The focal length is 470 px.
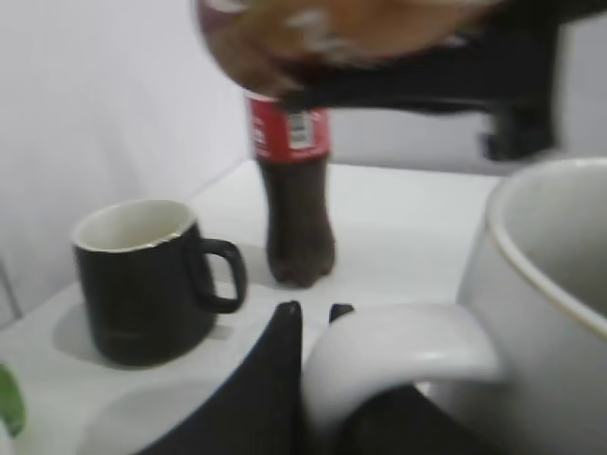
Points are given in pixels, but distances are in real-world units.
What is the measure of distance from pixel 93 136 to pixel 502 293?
0.42m

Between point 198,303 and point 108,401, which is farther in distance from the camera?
point 198,303

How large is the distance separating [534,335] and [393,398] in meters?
0.02

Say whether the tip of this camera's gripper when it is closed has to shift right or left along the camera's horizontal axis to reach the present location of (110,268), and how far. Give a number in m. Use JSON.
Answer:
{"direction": "left", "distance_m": 0.121}

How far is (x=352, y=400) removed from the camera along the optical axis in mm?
67

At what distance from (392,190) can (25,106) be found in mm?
383

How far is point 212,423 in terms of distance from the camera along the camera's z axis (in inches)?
2.67

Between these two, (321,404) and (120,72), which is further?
(120,72)

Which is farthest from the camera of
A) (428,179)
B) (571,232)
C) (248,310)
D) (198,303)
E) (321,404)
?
(428,179)

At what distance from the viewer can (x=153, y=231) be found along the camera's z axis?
0.35 m

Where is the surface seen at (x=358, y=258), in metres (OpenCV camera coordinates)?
(0.050, 0.043, 0.427)

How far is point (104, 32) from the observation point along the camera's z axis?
42.9 centimetres

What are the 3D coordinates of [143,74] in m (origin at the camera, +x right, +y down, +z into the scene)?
(-0.163, -0.140, 0.479)

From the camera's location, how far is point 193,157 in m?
0.57

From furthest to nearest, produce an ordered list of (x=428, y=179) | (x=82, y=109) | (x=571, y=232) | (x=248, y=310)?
(x=428, y=179) > (x=82, y=109) > (x=248, y=310) > (x=571, y=232)

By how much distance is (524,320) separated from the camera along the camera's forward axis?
0.07 meters

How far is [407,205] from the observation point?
0.52m

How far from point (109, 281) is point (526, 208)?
0.848 ft

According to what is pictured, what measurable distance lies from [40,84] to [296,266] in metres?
0.25

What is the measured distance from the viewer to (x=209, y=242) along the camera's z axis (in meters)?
0.32

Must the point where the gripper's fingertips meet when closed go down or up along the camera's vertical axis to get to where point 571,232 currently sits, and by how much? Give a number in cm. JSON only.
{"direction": "up", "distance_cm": 3.1}

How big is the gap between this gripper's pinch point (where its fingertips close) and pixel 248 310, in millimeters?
251

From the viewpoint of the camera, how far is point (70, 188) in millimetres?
406

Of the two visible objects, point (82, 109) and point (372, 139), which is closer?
point (82, 109)

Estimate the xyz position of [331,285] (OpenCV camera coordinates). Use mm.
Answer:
(23, 62, 388)

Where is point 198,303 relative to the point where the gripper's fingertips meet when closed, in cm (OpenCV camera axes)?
(-7.5, 2.8, 20.2)
